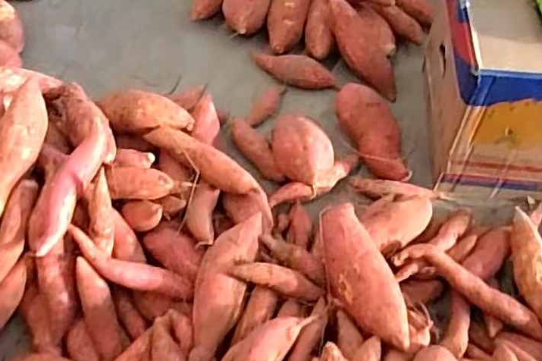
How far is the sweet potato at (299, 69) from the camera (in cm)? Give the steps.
Opposite edges: (258, 66), (334, 75)
Actual size ~ 14.5 cm
Apparent size = sqrt((334 - 258)**2 + (75 - 66)**2) = 77 px
Focal length ~ 540 px
Depth = focal length * actual size / apparent size = 540 * 14.5 / 77 = 101.7 cm
